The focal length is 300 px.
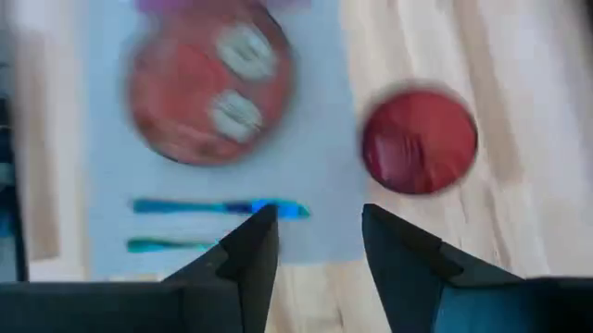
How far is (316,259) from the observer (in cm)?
34.8

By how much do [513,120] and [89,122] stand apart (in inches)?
20.63

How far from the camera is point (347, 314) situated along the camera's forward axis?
1.111 feet

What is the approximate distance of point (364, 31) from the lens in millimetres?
362

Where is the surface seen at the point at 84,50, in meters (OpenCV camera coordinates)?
(-0.288, -0.162, 0.412)

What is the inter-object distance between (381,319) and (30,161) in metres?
0.50

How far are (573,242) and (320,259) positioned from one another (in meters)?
0.27

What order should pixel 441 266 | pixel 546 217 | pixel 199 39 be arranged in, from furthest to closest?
pixel 199 39, pixel 546 217, pixel 441 266

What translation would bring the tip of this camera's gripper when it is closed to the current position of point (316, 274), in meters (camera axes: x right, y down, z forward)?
(0.016, 0.105, 0.238)

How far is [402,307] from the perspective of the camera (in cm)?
7.7

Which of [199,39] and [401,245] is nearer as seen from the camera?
[401,245]

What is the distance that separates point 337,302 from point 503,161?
24.3 cm

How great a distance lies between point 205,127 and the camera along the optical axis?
0.37m

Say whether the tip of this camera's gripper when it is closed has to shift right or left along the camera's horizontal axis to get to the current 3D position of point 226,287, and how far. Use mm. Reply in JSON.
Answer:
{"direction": "left", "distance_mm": 21}

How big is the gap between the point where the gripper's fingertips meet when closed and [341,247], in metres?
0.25

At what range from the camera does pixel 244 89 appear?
371 mm

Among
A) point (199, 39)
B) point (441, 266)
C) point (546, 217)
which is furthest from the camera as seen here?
point (199, 39)

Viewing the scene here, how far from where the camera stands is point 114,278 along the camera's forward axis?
38.1 cm

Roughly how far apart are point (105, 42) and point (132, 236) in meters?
0.27

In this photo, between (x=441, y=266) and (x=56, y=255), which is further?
(x=56, y=255)

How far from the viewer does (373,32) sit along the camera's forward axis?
0.36 meters

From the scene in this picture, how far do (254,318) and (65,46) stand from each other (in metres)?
0.51

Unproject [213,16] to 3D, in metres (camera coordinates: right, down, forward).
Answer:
(-0.102, -0.193, 0.382)

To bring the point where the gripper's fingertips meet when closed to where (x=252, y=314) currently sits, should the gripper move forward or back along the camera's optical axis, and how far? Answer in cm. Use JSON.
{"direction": "back", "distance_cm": 4.2}

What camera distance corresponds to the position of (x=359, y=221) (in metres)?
0.34

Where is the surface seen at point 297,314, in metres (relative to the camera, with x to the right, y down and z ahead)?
(0.005, 0.169, 0.346)

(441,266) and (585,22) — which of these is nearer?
(441,266)
